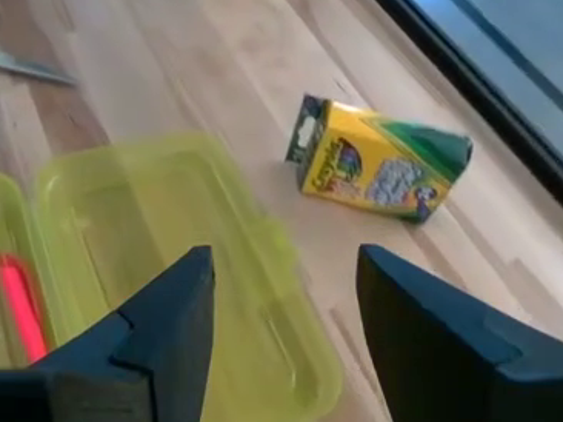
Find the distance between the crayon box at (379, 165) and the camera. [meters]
0.344 meters from the camera.
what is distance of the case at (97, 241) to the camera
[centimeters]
Approximately 34.1 centimeters.
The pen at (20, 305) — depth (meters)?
The camera is 0.307 meters from the pen at (20, 305).
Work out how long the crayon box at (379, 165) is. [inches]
4.8 inches end to end.
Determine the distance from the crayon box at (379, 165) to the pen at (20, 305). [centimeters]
I'd say 25.0 centimeters.
